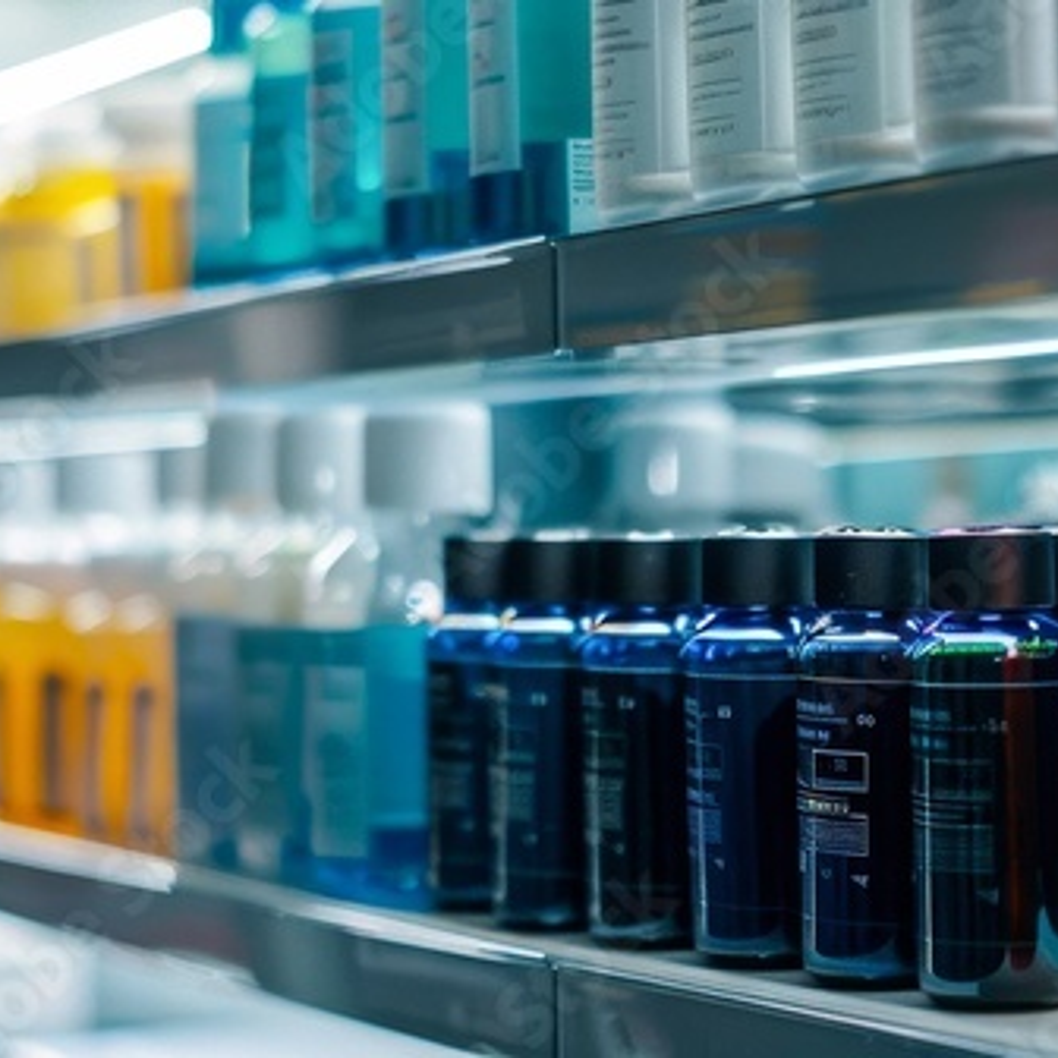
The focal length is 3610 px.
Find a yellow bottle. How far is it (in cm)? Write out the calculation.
Location: (61, 231)
Edge pixels: (39, 332), (86, 114)
Size in the image = √((86 - 39)² + (332 - 114)²) = 223 px
Actual size ≈ 7.0 cm
Distance from the camera = focal length × actual size / size in the image = 3610 × 7.0 / 223 = 113.3 cm
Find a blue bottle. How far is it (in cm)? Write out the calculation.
Location: (993, 776)
Edge pixels: (993, 530), (999, 1002)
Size in the image = √((999 - 993)² + (1002 - 530)²) = 472 px
Actual size ≈ 9.4 cm
Distance from the camera = focal length × actual size / size in the image = 3610 × 9.4 / 472 = 71.9 cm
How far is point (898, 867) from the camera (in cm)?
73.8
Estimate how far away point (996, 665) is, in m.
0.717
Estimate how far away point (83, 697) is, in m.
1.058
